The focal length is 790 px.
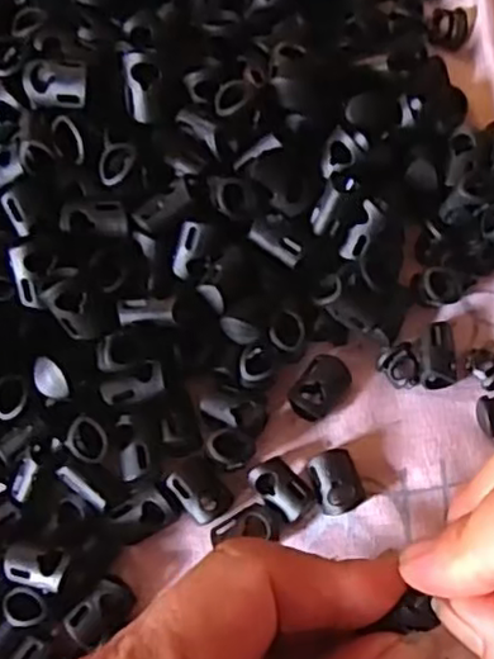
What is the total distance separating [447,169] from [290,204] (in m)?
0.055

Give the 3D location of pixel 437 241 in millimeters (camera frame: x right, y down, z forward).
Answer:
(63, -28, 260)

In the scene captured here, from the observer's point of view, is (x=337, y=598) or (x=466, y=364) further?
(x=466, y=364)

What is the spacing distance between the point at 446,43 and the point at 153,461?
182mm

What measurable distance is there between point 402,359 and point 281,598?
11.1 cm

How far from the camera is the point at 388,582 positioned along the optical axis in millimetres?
168

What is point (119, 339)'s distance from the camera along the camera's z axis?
24.0cm

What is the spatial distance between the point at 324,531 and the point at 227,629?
9.5 cm

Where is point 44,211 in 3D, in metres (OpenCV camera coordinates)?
(-0.058, -0.034, 0.255)

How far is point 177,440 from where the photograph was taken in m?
0.244

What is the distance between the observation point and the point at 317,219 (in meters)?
0.249

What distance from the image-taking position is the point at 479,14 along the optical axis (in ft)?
0.957

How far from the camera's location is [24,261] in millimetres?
246

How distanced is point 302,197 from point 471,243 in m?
0.058

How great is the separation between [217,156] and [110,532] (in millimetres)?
119

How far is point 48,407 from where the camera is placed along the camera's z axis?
0.249 m

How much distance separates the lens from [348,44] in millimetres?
284

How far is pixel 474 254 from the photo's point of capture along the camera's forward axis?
0.846 ft

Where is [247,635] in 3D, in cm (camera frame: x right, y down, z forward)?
(0.0, 6.1, 15.4)

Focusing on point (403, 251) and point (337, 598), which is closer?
point (337, 598)
